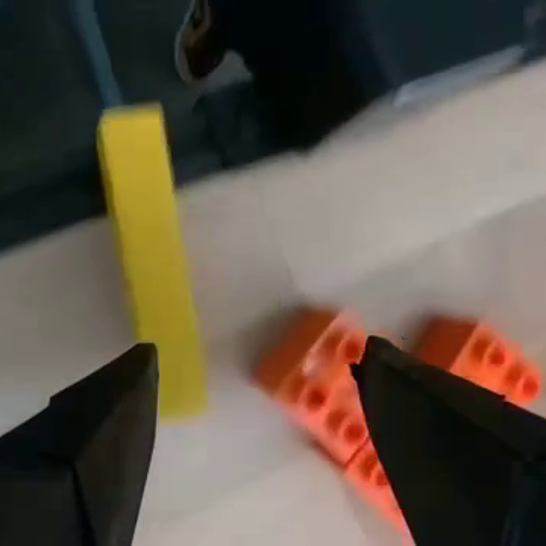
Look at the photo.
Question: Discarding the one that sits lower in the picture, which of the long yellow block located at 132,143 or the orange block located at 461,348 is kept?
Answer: The long yellow block.

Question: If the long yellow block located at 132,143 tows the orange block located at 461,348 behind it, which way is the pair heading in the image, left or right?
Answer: Left.

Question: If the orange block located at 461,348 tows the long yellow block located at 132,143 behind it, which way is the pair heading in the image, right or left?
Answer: Right.

